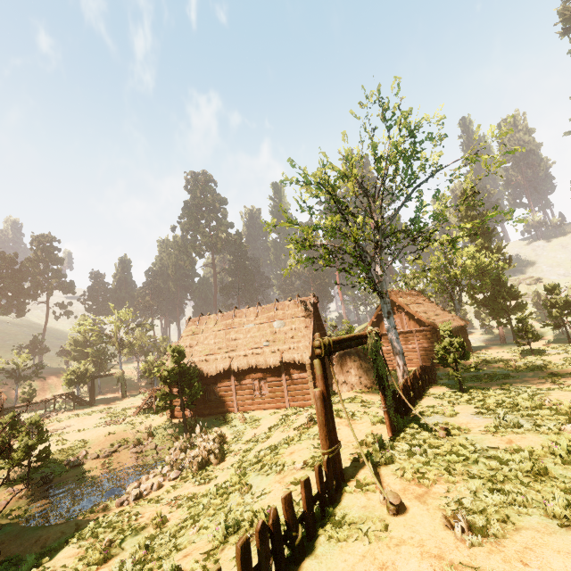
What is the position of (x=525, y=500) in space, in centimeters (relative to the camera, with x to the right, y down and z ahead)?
(456, 407, 542)

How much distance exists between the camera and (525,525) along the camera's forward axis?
4945mm

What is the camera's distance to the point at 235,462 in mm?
14102

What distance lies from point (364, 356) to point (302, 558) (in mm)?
15334

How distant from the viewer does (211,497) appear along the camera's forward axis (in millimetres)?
9867

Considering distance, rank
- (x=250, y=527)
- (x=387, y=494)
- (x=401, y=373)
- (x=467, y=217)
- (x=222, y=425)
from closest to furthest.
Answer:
(x=387, y=494)
(x=250, y=527)
(x=401, y=373)
(x=222, y=425)
(x=467, y=217)

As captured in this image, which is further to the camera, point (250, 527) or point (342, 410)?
point (342, 410)

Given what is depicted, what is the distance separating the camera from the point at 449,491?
6207 mm

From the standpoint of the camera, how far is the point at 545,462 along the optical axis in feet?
22.0

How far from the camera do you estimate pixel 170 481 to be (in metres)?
13.9

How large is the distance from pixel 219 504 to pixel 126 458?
1253 centimetres

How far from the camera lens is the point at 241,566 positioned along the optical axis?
166 inches

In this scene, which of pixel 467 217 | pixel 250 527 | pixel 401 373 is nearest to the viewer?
pixel 250 527

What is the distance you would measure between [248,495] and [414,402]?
8.46 meters

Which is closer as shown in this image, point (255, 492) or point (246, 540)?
point (246, 540)

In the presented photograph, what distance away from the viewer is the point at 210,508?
926 cm

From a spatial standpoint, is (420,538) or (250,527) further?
(250,527)

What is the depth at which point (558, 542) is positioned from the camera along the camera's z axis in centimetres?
451

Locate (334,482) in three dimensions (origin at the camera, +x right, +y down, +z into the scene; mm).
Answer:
(1151, 4657, 6758)

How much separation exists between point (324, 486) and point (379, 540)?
1.49m

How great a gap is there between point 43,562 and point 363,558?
10228 millimetres

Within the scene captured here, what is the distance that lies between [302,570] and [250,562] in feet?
4.33

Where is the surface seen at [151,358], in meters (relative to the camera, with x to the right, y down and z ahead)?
(-17.59, 9.53, 37.41)
